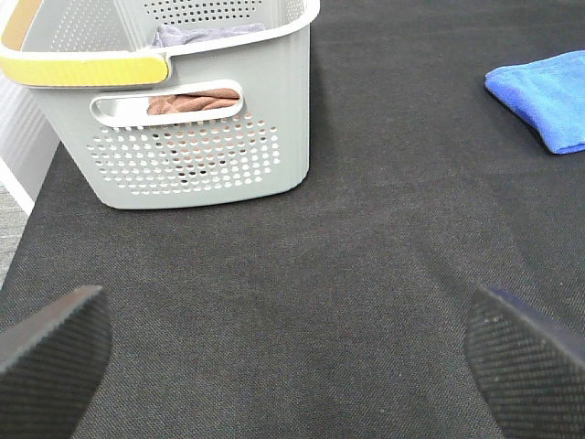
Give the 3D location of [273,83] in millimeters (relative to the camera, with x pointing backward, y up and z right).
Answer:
(-336, 86, -13)

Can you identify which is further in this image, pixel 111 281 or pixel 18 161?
pixel 18 161

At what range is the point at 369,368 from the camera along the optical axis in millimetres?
334

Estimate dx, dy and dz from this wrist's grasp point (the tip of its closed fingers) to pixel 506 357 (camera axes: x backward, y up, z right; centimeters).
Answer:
(1.6, -0.5, 5.0)

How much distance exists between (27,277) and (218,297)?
0.589 ft

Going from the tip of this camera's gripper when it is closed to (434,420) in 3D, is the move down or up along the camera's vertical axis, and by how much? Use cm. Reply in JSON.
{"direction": "down", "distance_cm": 11.8}

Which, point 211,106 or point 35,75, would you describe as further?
point 211,106

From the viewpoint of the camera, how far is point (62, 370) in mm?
96

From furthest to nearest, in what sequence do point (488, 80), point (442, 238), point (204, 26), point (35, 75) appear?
1. point (204, 26)
2. point (488, 80)
3. point (442, 238)
4. point (35, 75)

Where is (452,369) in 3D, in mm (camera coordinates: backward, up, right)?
(-329, -123, 116)

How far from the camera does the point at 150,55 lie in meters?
0.300

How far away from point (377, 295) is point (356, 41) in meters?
0.385

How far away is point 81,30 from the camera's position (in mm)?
468

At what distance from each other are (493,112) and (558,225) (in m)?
0.159

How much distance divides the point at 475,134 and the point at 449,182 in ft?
0.255

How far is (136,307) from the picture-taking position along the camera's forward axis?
38.2 centimetres

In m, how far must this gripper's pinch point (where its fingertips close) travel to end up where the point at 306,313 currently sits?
0.252

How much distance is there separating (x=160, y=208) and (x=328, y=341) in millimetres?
211

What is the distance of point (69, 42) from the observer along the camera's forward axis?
1.450 feet

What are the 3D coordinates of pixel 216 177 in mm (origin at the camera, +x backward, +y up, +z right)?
(-411, 20, -68)

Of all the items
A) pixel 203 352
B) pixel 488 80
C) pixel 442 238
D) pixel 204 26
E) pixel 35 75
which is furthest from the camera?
pixel 204 26

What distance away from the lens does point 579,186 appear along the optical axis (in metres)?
0.428

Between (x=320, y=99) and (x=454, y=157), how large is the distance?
171 millimetres

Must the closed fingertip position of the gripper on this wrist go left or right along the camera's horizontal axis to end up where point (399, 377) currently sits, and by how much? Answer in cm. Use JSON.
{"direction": "right", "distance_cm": 7.9}

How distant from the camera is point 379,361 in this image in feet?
1.103

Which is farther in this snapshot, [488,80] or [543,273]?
[488,80]

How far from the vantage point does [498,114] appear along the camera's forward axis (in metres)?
0.501
